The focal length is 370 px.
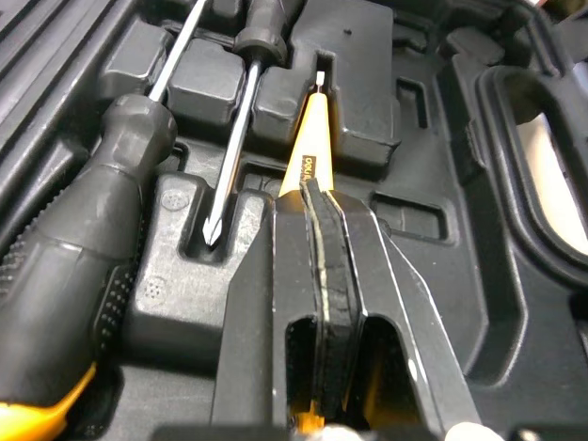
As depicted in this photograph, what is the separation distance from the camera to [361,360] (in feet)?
0.198

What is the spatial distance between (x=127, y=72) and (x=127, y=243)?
0.191 ft

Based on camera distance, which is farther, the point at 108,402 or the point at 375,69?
the point at 375,69

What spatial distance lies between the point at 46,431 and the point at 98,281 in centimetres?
2.6

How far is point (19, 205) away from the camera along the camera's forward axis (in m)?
0.083

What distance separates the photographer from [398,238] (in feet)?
0.360

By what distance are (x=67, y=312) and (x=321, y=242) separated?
0.047m

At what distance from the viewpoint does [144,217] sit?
0.287ft

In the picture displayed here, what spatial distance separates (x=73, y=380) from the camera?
2.56 inches

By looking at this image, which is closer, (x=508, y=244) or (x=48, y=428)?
(x=48, y=428)

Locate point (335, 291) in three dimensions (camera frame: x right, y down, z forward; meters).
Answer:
(0.007, 0.011, 0.059)

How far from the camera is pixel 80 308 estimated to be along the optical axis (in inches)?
2.63

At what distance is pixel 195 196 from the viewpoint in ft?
0.306

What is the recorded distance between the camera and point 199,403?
0.077m

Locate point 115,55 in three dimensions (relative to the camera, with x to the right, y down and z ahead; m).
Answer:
(-0.055, -0.050, 0.112)

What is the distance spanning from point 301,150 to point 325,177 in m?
0.015

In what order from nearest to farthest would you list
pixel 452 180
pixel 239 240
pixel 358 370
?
pixel 358 370 < pixel 239 240 < pixel 452 180

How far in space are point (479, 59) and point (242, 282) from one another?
6.36 inches

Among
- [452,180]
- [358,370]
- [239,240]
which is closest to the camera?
[358,370]

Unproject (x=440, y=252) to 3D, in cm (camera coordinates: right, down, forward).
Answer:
(4.3, 0.9, 10.9)

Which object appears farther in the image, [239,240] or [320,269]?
[239,240]

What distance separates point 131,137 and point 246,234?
3.6 cm

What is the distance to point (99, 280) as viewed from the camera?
70 millimetres
